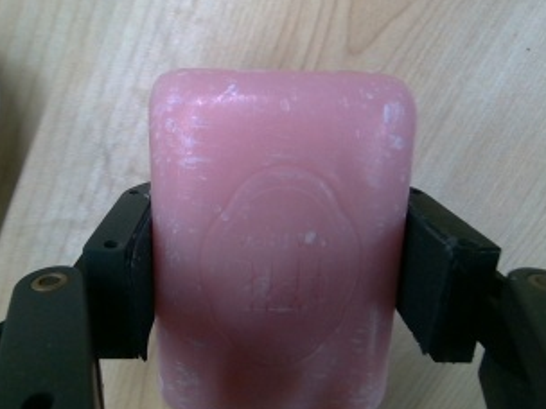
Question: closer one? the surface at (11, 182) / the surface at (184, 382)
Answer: the surface at (184, 382)

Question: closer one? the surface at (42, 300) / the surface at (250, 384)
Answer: the surface at (42, 300)

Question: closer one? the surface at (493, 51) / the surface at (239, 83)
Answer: the surface at (239, 83)

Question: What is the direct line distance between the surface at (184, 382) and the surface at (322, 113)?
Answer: 6.2 centimeters

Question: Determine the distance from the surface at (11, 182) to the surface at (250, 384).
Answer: 10.9 centimeters

